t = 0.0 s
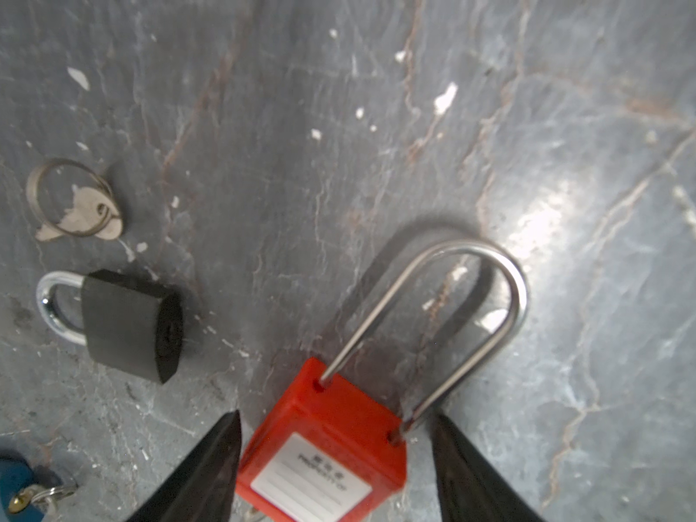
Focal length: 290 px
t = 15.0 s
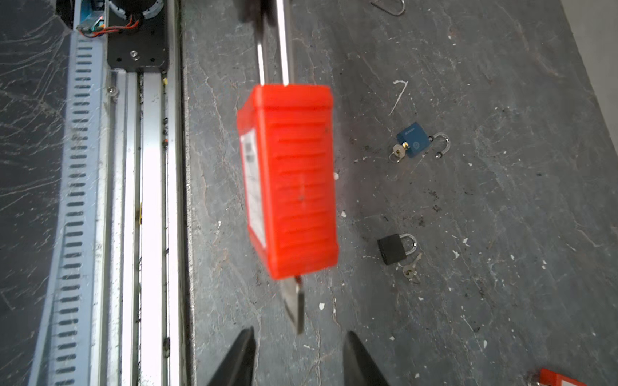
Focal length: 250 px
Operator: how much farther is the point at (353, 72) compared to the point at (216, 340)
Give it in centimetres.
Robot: 11.8
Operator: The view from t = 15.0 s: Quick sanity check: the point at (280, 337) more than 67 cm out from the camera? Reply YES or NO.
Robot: NO.
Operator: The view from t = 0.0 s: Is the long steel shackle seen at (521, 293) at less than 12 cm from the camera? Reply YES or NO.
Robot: YES.
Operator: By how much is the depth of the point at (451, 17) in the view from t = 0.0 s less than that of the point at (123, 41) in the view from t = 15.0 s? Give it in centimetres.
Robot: 25.6
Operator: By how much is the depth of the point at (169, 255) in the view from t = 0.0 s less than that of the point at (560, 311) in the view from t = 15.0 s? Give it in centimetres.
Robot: 26.9
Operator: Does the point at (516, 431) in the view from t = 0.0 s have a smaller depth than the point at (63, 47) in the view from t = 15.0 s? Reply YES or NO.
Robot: YES.
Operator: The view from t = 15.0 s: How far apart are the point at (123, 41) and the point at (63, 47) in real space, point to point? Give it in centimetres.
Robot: 7.4
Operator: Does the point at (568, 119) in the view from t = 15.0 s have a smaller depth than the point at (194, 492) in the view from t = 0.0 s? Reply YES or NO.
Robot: NO.
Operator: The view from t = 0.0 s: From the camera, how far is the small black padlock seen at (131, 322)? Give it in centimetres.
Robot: 9.0
